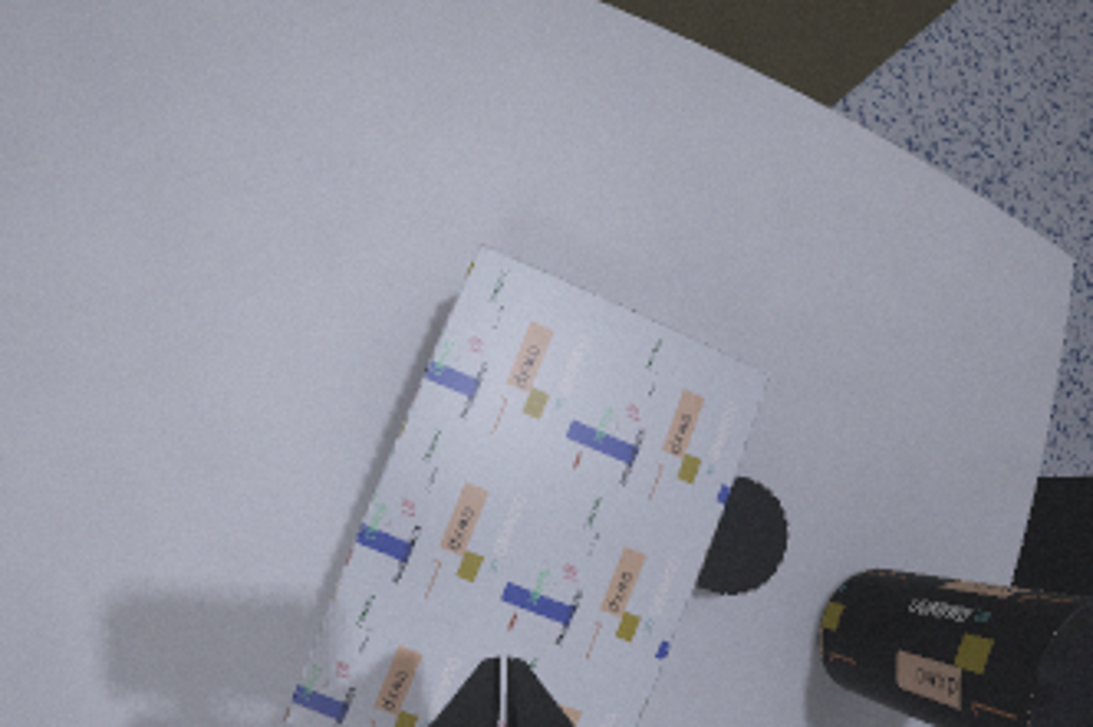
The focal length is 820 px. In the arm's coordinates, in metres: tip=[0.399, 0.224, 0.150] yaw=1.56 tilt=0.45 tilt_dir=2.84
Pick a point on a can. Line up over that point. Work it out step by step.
Can: at (992, 662)
Going straight down, the gripper lands at: (458, 596)
Error right in the picture: about 0.151 m
Error up in the picture: about -0.020 m
Picture right, in the arm's axes = (cos(yaw), sin(yaw)) = (cos(1.56), sin(1.56)) = (0.011, 1.000)
Picture up, in the arm's axes = (-sin(yaw), cos(yaw)) = (-1.000, 0.011)
Move = error right * picture right + error up * picture up = 0.151 * (0.011, 1.000) + (-0.020) * (-1.000, 0.011) = (0.022, 0.151) m
New position = tip + move = (0.399, 0.224) + (0.022, 0.151) = (0.421, 0.375) m
Distance to move = sqrt(0.022^2 + 0.151^2) = 0.153 m
Lined up before moving (within 0.02 m)? 0.153 >= 0.02, so no
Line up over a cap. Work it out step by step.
Cap: at (745, 541)
Going straight down, the gripper lands at: (458, 596)
Error right in the picture: about 0.107 m
Error up in the picture: about 0.012 m
Picture right, in the arm's axes = (cos(yaw), sin(yaw)) = (cos(1.56), sin(1.56)) = (0.011, 1.000)
Picture up, in the arm's axes = (-sin(yaw), cos(yaw)) = (-1.000, 0.011)
Move = error right * picture right + error up * picture up = 0.107 * (0.011, 1.000) + 0.012 * (-1.000, 0.011) = (-0.011, 0.107) m
New position = tip + move = (0.399, 0.224) + (-0.011, 0.107) = (0.388, 0.331) m
Distance to move = sqrt((-0.011)^2 + 0.107^2) = 0.108 m
Lined up before moving (within 0.02 m)? 0.108 >= 0.02, so no
